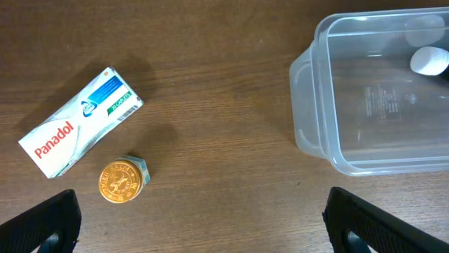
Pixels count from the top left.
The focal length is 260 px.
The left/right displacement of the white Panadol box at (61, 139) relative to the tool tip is 14.3 cm to the left.
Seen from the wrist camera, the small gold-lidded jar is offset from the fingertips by 7.4 cm to the left.
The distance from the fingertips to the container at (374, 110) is 29.5 cm.
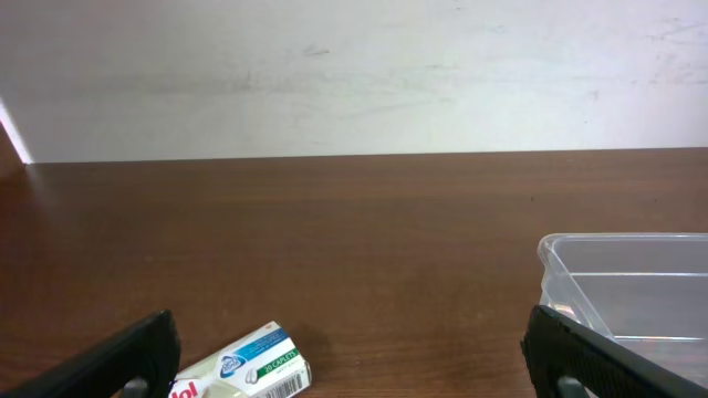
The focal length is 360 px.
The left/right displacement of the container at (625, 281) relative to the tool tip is 20.1 cm to the right.
